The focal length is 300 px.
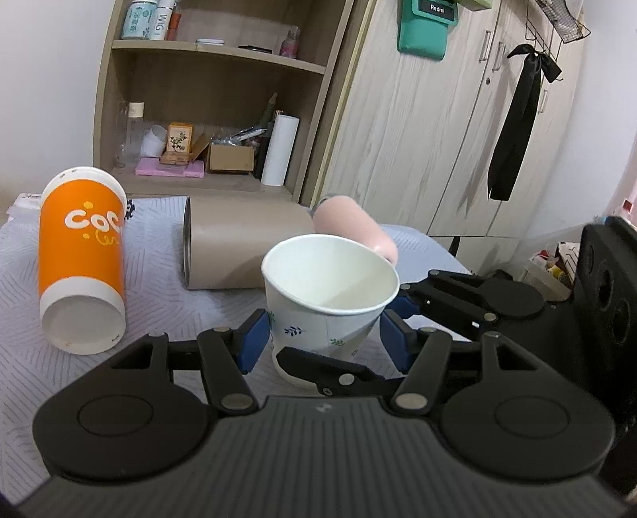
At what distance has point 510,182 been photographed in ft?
2.31

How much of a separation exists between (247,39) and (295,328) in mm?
839

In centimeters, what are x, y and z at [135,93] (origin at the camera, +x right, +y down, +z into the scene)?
(-51.0, -41.6, 61.5)

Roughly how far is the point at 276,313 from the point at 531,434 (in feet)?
0.39

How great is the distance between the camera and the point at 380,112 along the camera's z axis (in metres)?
0.59

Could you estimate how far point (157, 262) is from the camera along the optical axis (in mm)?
235

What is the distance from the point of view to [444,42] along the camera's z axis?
51.1 centimetres

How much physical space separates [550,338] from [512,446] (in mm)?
111

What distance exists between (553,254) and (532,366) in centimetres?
122.1

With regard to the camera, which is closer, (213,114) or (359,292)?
(359,292)

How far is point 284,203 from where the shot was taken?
24.5cm

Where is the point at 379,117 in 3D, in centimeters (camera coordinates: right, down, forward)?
(12.4, -27.7, 59.6)

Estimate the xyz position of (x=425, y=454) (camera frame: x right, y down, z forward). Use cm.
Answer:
(1.9, 3.9, 4.3)

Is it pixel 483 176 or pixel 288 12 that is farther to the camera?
pixel 483 176

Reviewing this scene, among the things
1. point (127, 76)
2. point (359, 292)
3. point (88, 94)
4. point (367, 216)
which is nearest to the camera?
point (359, 292)

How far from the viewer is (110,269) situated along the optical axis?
5.87 inches

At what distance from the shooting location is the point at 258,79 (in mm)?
740

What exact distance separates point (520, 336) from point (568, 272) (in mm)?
623

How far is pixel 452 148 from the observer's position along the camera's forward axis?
716mm

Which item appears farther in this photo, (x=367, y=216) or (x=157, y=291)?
(x=367, y=216)

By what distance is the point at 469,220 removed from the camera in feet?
3.01

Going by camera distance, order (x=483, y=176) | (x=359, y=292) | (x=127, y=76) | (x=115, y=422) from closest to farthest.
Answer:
(x=115, y=422), (x=359, y=292), (x=127, y=76), (x=483, y=176)

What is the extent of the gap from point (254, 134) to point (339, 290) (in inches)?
27.56
